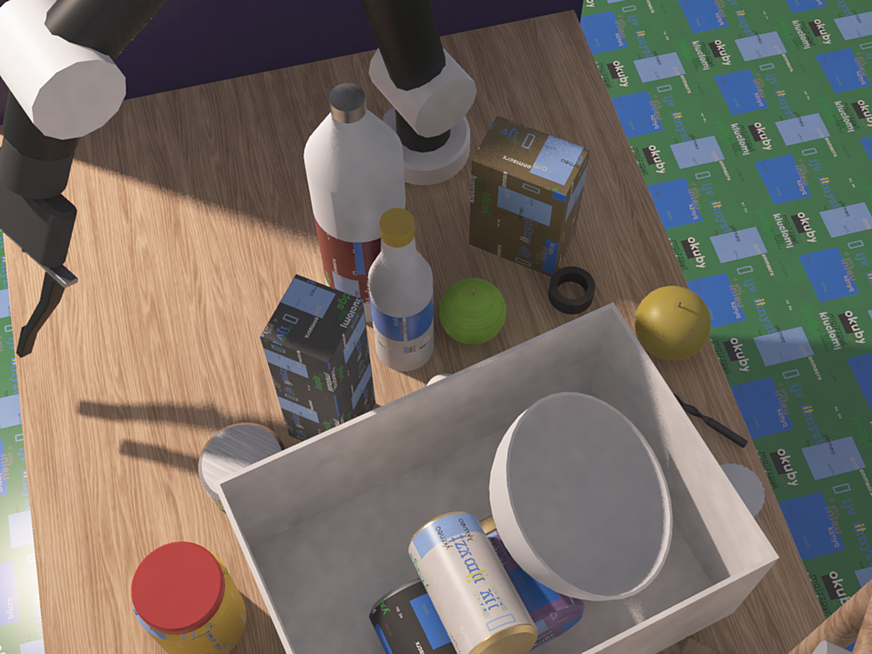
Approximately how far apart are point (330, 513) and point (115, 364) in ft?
0.92

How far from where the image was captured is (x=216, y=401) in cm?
119.4

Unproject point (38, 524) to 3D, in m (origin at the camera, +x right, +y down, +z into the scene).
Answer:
(-0.381, 0.189, 1.134)

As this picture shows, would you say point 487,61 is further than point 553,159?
Yes

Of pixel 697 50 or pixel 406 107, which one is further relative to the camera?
pixel 697 50

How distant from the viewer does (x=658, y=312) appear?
1164mm

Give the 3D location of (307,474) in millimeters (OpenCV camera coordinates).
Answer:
(-113, 129, 1040)

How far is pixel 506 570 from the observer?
3.344 ft

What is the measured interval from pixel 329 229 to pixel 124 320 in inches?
11.07

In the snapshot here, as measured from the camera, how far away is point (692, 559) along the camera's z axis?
1.11m

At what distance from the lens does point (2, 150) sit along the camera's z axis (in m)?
0.97

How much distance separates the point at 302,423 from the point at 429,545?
0.21 meters

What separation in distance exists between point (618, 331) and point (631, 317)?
18.4 cm

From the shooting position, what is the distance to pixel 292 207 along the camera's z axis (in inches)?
51.33

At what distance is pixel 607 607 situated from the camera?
1.09m

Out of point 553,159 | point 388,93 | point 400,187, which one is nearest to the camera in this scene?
point 400,187

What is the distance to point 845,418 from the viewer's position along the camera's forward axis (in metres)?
2.10

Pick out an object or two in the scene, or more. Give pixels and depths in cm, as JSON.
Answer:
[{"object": "bowl", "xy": [581, 498], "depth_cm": 107.1}, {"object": "bottle", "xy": [401, 296], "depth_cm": 107.9}]
